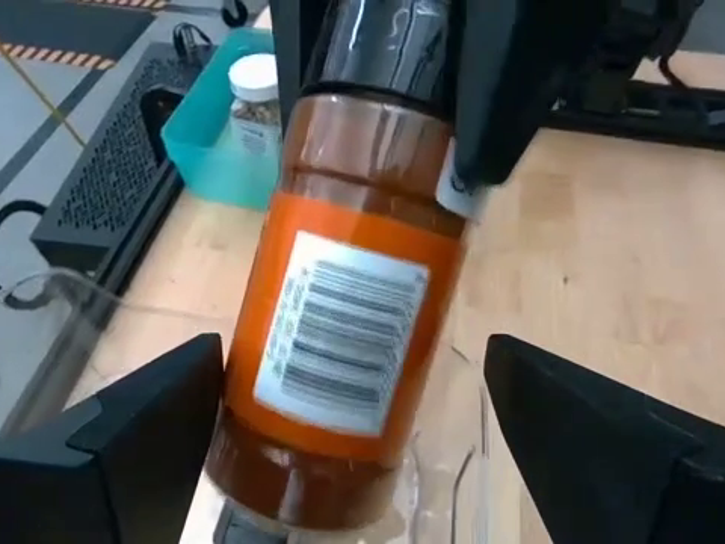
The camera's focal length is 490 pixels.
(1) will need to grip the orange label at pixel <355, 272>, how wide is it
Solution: 3.7 cm
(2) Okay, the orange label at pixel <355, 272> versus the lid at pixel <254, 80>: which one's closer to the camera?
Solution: the orange label
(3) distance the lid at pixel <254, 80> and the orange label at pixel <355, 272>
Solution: 31.3 cm
